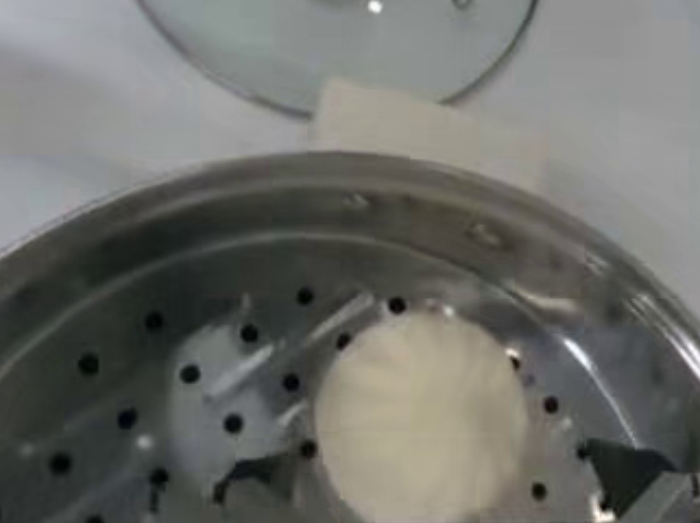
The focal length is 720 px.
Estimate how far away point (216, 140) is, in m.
0.423
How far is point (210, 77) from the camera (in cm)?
42.9
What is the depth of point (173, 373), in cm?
25.2
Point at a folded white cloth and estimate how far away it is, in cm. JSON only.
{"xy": [432, 125], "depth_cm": 23.5}
